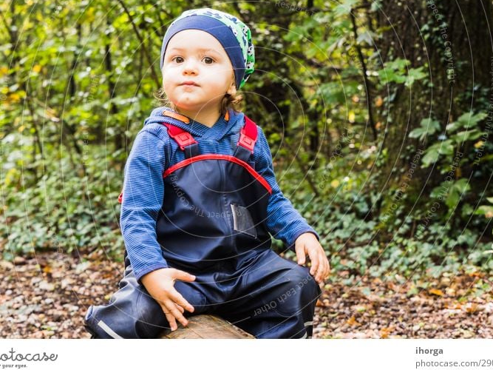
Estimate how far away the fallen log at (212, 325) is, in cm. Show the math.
Opposite edges: (160, 337), (254, 337)
Real span ~ 27.5 cm
Apparent span = 254 - 160 = 94 px
Focal length ~ 620 px
Distance from the camera = focal length * real span / apparent span = 620 * 27.5 / 94 = 181.4 cm
